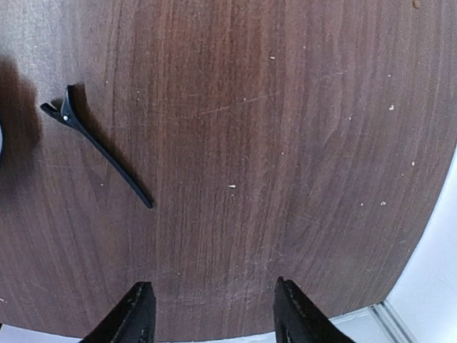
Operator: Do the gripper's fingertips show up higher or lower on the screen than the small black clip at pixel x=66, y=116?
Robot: lower
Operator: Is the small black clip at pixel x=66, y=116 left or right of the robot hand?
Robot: left
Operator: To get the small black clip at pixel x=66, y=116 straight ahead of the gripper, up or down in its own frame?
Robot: up
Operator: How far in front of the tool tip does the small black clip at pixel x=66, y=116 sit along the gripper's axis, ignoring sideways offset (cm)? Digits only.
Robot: 9.7
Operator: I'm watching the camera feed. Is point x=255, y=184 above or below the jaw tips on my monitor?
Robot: above
